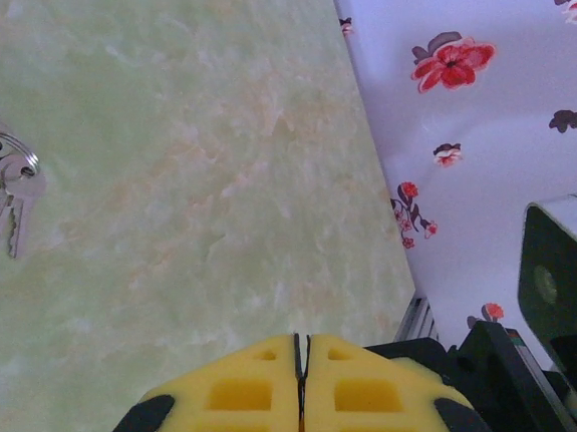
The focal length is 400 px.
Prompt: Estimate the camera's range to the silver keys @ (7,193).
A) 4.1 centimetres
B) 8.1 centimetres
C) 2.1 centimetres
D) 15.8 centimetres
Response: D) 15.8 centimetres

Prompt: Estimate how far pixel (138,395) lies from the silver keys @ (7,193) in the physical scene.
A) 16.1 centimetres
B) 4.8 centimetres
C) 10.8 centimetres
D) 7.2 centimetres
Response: C) 10.8 centimetres

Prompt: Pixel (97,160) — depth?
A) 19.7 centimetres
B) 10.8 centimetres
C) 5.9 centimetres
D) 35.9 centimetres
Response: A) 19.7 centimetres

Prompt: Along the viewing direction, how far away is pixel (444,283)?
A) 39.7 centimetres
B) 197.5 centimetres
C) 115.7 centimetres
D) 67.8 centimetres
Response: D) 67.8 centimetres

